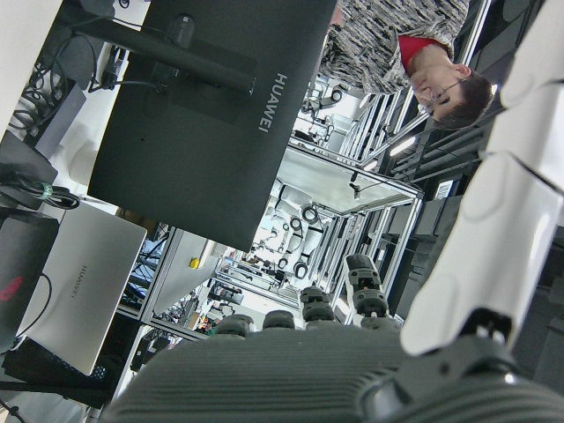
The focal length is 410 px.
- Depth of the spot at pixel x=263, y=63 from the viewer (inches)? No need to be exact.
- around 29in
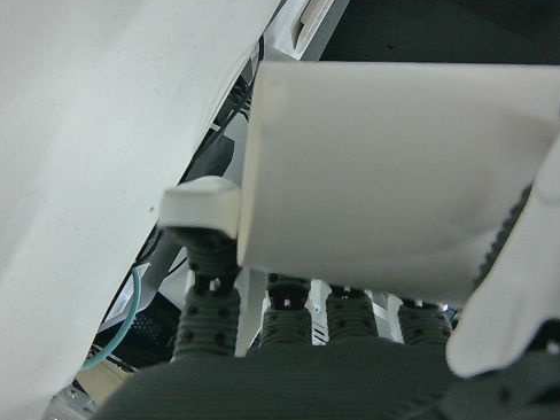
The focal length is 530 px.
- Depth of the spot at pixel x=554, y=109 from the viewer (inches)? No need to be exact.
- around 4in
